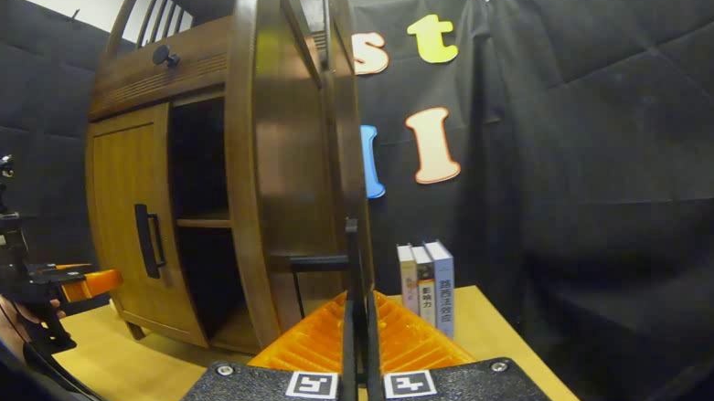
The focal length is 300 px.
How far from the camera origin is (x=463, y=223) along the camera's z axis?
102.3 cm

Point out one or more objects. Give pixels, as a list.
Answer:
- black cloth wall [642, 144]

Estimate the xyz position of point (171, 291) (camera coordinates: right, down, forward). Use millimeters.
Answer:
(-313, 190, 408)

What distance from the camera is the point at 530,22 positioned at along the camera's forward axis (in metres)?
0.635

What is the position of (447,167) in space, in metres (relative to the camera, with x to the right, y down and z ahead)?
(0.325, -0.128, 1.009)

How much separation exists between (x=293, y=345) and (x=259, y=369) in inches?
0.93

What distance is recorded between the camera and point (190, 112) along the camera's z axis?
0.410 metres

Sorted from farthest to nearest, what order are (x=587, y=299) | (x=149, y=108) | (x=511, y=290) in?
(x=511, y=290) → (x=587, y=299) → (x=149, y=108)

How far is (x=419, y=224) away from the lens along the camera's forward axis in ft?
3.441

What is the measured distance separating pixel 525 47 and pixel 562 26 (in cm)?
19.2

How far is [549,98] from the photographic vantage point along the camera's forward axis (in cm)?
63.8

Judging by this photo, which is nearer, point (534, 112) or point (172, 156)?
point (172, 156)

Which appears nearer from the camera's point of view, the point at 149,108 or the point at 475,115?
the point at 149,108

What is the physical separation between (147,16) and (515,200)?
131.7 centimetres

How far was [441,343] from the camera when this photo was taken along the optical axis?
93 millimetres

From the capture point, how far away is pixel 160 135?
373 millimetres

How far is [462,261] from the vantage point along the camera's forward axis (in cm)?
103.9

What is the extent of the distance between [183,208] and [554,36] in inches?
39.39
